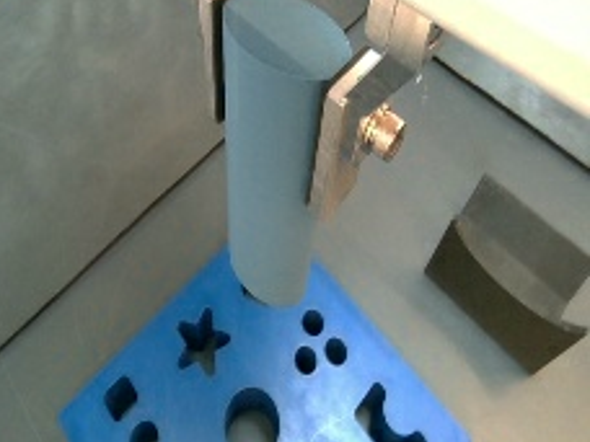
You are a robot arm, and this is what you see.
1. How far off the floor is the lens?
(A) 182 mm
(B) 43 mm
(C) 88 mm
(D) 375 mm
(D)
